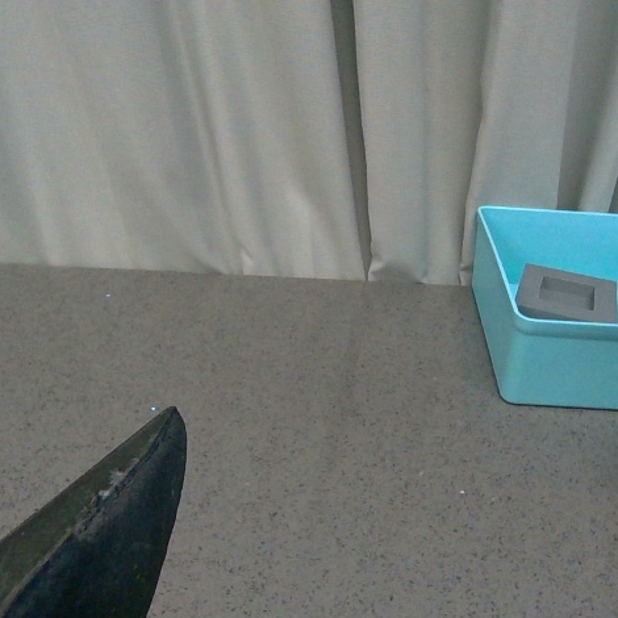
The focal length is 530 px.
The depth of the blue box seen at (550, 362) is 45.2 centimeters.
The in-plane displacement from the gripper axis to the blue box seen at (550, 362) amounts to 16.4 centimeters to the right and 18.8 centimeters down.
